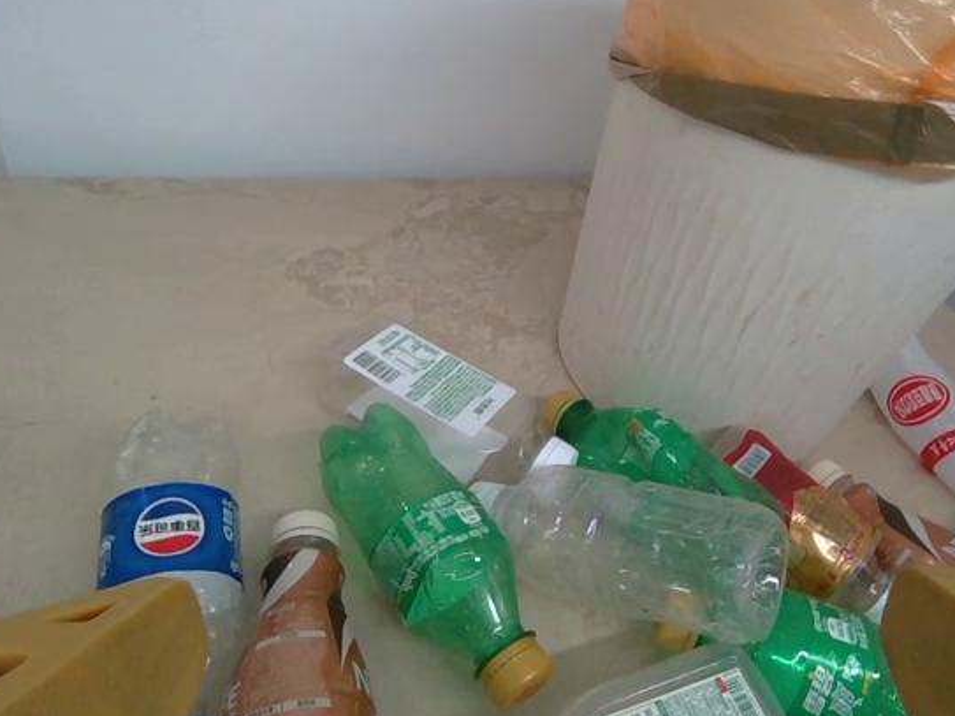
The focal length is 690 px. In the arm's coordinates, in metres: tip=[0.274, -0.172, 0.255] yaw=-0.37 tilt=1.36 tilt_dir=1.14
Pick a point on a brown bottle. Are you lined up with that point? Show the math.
Brown bottle: at (303, 657)
Spot straight below the gripper: below the picture
Error right in the picture ≈ -0.046 m
Error up in the picture ≈ 0.080 m
Picture right, in the arm's axes = (cos(yaw), sin(yaw)) = (cos(-0.37), sin(-0.37)) = (0.932, -0.362)
Picture up, in the arm's axes = (-sin(yaw), cos(yaw)) = (0.362, 0.932)
Move = error right * picture right + error up * picture up = -0.046 * (0.932, -0.362) + 0.080 * (0.362, 0.932) = (-0.014, 0.091) m
New position = tip + move = (0.274, -0.172) + (-0.014, 0.091) = (0.260, -0.081) m
Length of the move = sqrt((-0.014)^2 + 0.091^2) = 0.092 m
Lined up (within 0.02 m)? 0.092 >= 0.02, so no
